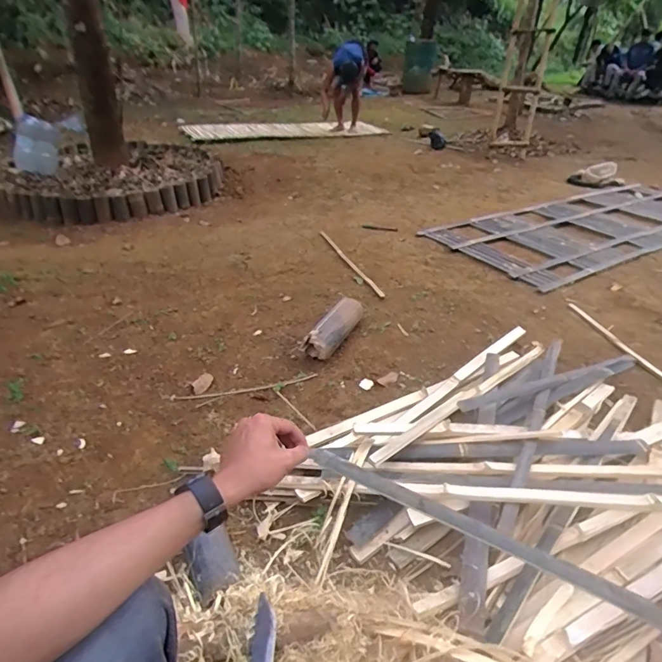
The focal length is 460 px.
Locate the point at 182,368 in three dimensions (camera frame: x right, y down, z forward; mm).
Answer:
(-489, 125, 1506)

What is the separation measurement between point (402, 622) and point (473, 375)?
81.5 cm

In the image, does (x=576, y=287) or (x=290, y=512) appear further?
(x=576, y=287)

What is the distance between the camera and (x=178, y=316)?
5.809 feet

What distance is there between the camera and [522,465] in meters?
1.030

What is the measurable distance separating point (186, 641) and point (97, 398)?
827 millimetres

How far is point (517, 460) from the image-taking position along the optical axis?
1054 millimetres

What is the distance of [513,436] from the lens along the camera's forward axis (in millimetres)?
1121

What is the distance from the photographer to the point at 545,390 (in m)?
1.300

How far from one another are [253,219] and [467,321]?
149.5 centimetres

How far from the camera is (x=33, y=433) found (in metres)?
1.224

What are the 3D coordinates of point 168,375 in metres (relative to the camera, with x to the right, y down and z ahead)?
(-0.522, 0.144, 1.463)

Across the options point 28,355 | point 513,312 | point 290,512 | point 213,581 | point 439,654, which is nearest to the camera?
point 439,654

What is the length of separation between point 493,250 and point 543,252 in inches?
10.16

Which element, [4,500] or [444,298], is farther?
[444,298]

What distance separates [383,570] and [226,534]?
1.095 feet

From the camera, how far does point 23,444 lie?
3.900 ft

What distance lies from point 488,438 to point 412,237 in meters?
1.701

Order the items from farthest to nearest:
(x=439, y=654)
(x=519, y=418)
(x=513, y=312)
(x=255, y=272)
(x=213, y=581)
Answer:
(x=255, y=272) > (x=513, y=312) > (x=519, y=418) > (x=213, y=581) > (x=439, y=654)

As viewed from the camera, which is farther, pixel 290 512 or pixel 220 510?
pixel 290 512

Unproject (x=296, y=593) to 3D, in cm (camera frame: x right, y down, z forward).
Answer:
(-6.5, 49.4, 85.6)

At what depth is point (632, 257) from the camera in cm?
240.0

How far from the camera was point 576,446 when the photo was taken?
3.651ft
